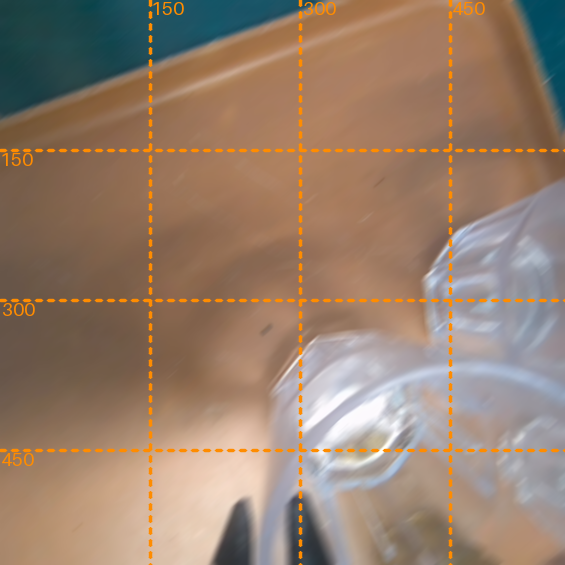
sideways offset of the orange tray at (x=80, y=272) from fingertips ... 8 centimeters to the left
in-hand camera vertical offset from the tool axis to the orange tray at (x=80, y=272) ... 2 centimeters up
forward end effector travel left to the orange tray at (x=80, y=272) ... 9 centimeters
